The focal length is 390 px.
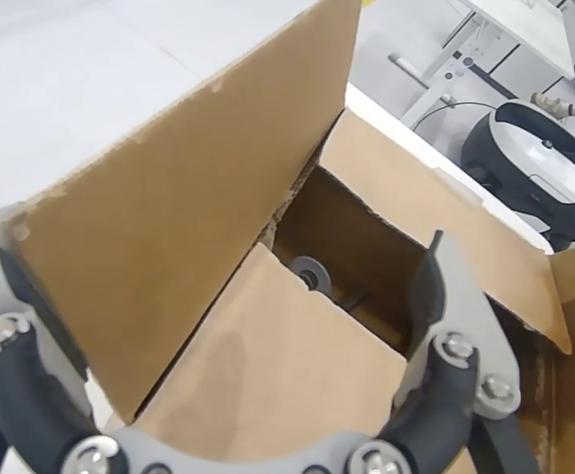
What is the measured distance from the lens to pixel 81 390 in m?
0.08

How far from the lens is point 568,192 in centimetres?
169.8

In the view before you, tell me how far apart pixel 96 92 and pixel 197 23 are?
27.47 inches

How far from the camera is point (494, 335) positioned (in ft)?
0.31

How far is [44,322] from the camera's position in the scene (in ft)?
0.25

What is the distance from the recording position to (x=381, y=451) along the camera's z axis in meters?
0.06

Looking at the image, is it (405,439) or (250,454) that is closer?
(405,439)

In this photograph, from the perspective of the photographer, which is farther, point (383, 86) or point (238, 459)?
point (383, 86)

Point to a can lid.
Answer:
(310, 271)

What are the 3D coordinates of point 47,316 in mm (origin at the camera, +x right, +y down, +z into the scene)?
(-53, 18, 80)

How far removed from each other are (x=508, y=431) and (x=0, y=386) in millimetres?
99

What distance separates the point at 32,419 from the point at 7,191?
112.4 centimetres

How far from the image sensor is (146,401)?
0.548 feet

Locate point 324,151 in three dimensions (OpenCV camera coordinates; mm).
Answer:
(28, -66, 297)

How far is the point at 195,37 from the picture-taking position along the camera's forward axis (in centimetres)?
160.5

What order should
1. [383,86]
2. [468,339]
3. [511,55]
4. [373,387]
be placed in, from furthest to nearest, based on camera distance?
[511,55] > [383,86] > [373,387] > [468,339]

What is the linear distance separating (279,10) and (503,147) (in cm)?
133.2

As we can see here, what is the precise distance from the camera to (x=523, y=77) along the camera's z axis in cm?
269.4
